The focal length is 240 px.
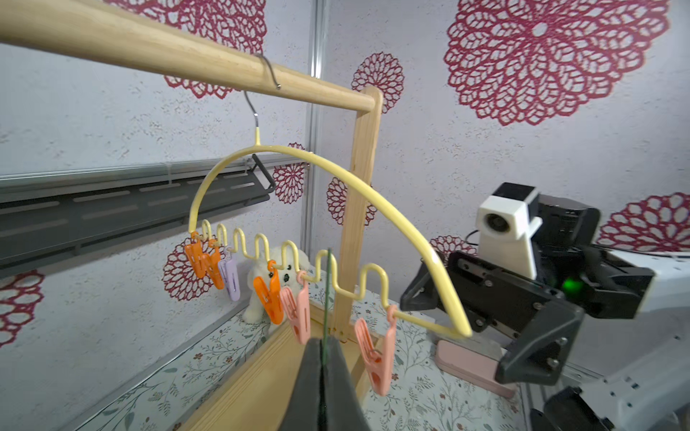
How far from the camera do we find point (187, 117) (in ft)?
1.71

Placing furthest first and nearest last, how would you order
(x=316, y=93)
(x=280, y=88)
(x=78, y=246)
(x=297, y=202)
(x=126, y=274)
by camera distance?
1. (x=297, y=202)
2. (x=126, y=274)
3. (x=78, y=246)
4. (x=316, y=93)
5. (x=280, y=88)

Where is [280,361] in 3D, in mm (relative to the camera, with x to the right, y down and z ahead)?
(-113, 331, 576)

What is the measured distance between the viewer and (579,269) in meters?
0.27

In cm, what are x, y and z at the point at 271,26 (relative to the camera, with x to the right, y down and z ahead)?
(-15.1, -47.5, 65.2)

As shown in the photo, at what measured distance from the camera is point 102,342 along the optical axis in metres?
0.47

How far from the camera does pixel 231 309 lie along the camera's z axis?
735 mm

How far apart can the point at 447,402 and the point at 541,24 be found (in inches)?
32.20

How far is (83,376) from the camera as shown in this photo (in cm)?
45.5

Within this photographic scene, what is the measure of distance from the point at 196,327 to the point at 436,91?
895mm

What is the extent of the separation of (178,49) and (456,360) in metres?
0.74

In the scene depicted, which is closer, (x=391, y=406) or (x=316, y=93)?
(x=316, y=93)

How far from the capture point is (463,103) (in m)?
0.65

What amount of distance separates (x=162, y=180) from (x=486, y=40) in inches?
31.88

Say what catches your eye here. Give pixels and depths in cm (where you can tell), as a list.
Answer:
- pink block [470,364]: 58.9 cm
- pale yellow clothes hanger [373,194]

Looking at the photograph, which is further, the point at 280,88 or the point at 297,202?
the point at 297,202

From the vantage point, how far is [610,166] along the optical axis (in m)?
0.54

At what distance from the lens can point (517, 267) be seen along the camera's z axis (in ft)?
0.75
